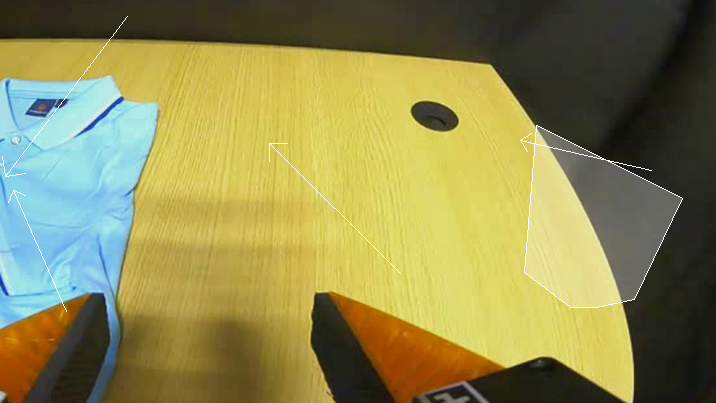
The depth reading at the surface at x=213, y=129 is 36.1 cm.
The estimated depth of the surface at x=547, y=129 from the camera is 60.6 cm.
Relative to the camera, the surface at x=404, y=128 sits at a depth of 42.3 cm.
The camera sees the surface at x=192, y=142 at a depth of 34.4 cm.
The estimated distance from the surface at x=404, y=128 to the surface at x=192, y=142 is 21.2 cm.
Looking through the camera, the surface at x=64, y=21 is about 37.8 cm away.
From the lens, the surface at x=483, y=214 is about 36.5 cm away.
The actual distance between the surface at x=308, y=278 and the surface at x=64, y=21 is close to 45.8 cm.
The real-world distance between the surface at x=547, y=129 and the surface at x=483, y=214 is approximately 33.1 cm.
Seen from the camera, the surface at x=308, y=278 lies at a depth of 29.2 cm.
